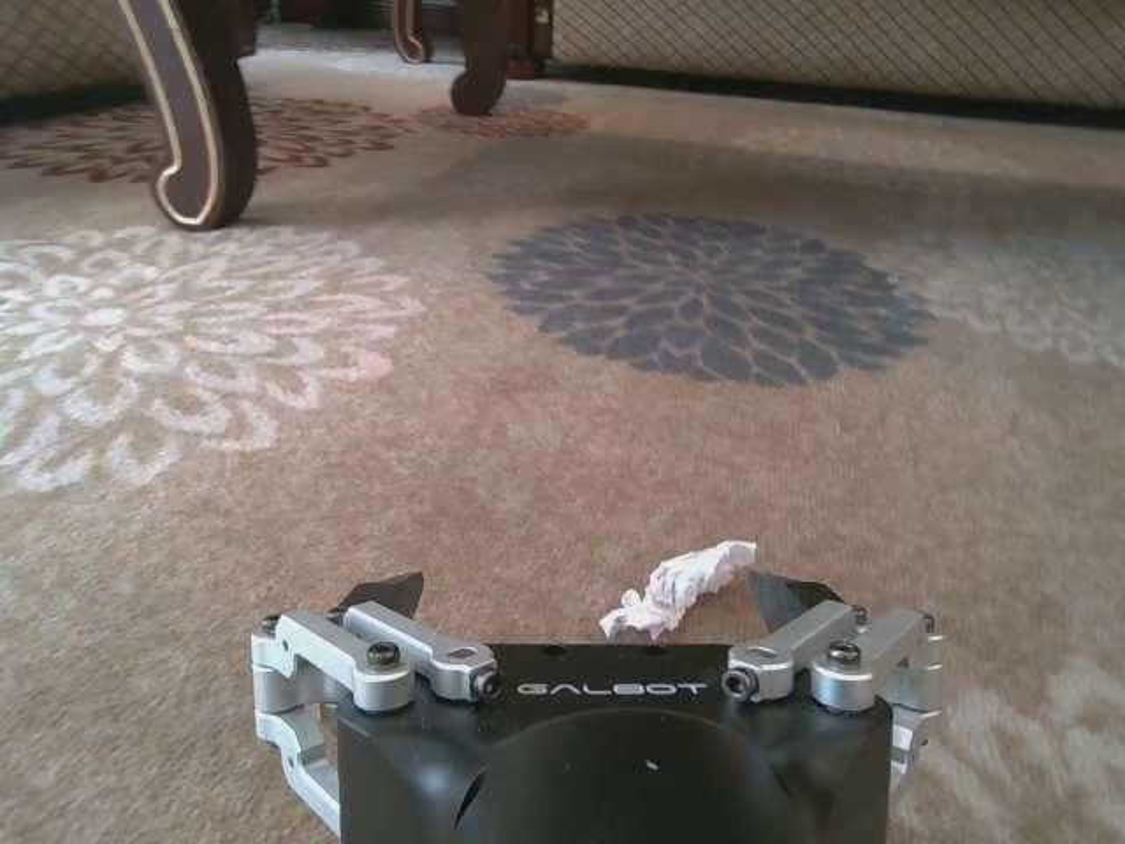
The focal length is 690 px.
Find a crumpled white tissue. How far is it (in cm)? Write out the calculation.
Pixel: (679, 588)
Opposite edges: (623, 632), (734, 540)
Size in pixels = √((734 - 623)² + (632 - 540)²) = 144 px
Physical size ≈ 6.1 cm
Distance from the camera = focal length · physical size / size in pixels = 690 · 6.1 / 144 = 29.2 cm
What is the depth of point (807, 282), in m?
0.612
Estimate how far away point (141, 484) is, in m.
0.348
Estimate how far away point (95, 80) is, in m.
1.043
